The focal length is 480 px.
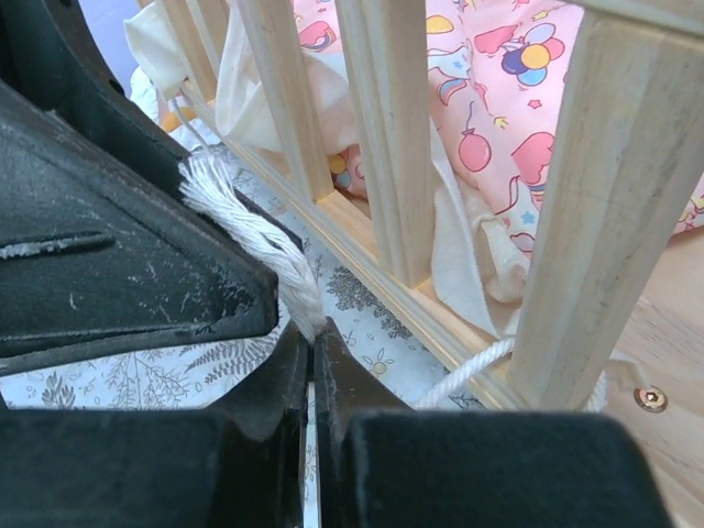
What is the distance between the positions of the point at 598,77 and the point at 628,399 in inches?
6.68

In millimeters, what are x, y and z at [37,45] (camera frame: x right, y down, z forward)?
(-86, -60, 123)

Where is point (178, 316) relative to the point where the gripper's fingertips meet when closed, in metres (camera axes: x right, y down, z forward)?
(-0.023, -0.009, -0.052)

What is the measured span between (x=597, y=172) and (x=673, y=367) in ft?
0.529

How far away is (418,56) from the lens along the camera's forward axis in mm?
154

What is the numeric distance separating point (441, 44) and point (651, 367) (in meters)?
0.175

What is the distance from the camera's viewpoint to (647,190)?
0.315 ft

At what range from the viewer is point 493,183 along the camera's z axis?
19.7 centimetres

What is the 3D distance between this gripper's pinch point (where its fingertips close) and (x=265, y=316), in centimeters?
5.3

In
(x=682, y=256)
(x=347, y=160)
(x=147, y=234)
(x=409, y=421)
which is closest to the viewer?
(x=409, y=421)

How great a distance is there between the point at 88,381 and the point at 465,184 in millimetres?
352

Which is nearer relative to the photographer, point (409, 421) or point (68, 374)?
point (409, 421)

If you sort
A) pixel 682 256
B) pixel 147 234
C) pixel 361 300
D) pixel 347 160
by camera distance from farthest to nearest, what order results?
1. pixel 361 300
2. pixel 347 160
3. pixel 682 256
4. pixel 147 234

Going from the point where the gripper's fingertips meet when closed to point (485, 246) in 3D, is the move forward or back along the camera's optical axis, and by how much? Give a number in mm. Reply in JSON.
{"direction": "forward", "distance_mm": 55}

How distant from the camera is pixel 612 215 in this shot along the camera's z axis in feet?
0.349

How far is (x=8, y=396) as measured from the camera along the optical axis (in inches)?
15.39

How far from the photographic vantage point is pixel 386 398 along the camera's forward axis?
0.273ft

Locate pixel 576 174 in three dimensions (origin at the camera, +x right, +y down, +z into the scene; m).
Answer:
(0.049, -0.020, 0.108)

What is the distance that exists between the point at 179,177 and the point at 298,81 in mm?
131

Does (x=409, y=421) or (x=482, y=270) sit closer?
(x=409, y=421)

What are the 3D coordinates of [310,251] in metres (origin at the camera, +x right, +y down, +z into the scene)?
(-0.039, -0.012, 0.436)

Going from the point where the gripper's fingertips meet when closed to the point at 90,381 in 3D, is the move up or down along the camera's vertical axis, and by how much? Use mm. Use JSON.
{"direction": "down", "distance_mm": 80}

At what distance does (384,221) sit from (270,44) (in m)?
0.098

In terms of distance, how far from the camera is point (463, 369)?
0.662ft

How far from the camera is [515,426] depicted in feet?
0.110

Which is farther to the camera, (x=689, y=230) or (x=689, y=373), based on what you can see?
(x=689, y=230)

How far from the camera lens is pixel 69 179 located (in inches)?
3.50
